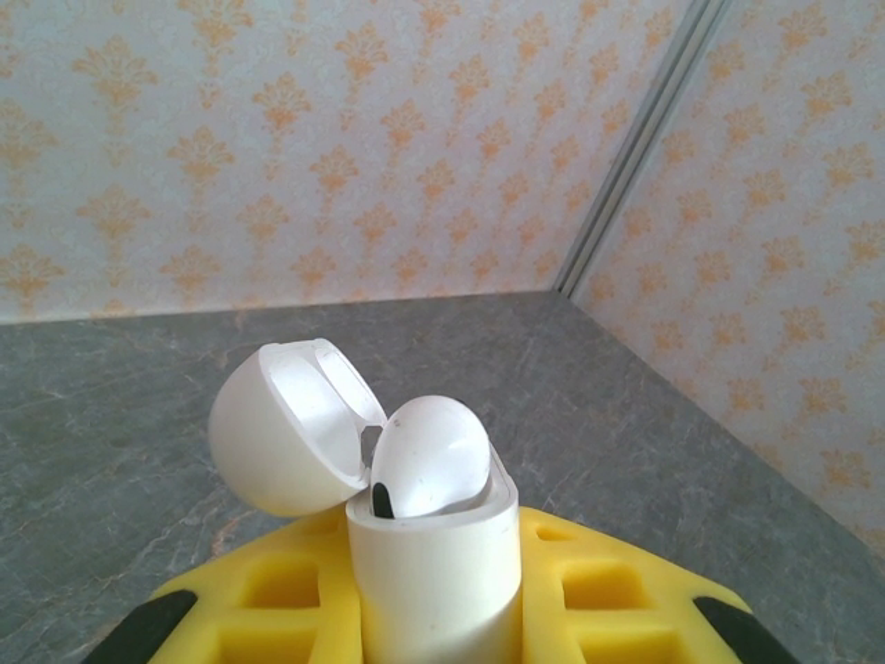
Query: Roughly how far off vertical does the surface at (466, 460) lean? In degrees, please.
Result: 48
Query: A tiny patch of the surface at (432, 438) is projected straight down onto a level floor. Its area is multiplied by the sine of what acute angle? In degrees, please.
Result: 65
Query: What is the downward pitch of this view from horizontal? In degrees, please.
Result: 31
